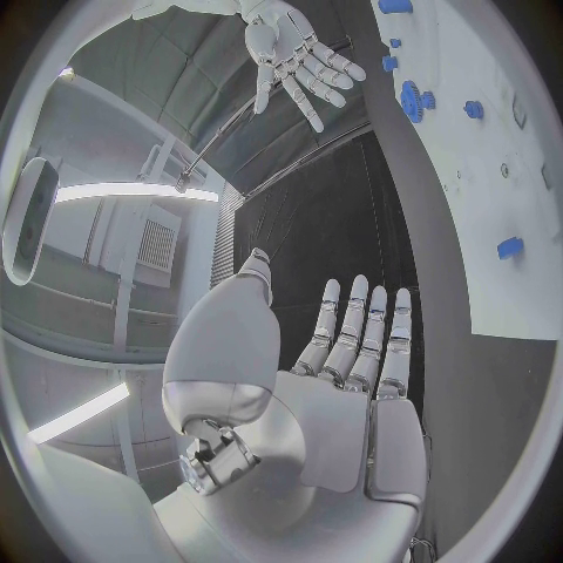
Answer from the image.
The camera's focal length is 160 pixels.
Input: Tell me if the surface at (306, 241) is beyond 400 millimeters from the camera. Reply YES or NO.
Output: YES
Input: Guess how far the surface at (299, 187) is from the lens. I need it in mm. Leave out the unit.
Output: 987
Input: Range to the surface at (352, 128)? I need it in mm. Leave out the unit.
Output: 852
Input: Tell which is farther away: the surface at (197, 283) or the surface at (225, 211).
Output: surface at (197, 283)
